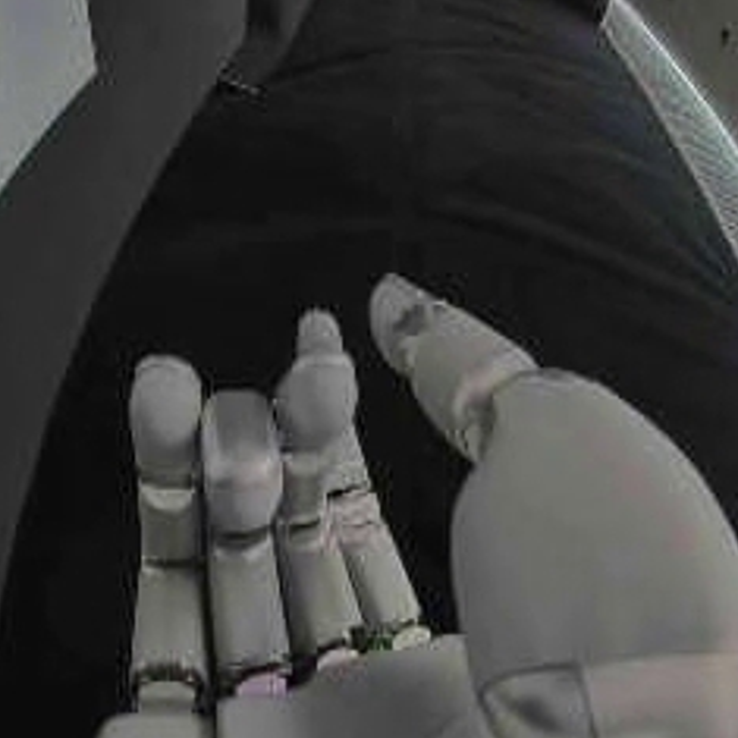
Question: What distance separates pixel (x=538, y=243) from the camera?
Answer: 38.4 in

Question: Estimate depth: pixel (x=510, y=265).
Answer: 36.0 in

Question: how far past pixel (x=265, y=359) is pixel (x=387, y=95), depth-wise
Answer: 17.7 in

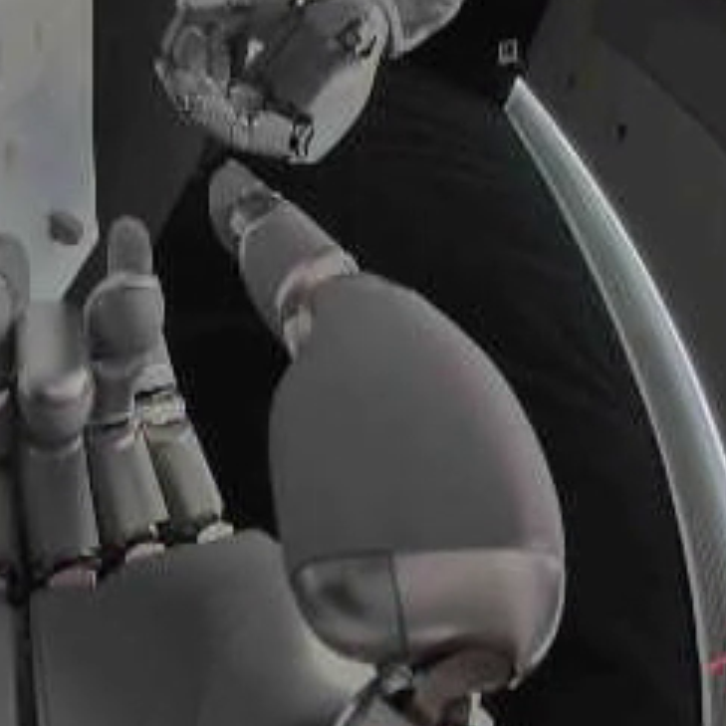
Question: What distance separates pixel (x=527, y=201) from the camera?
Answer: 77.7 in

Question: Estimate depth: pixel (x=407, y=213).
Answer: 55.6 in

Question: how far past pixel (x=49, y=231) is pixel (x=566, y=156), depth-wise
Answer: 76.8 in

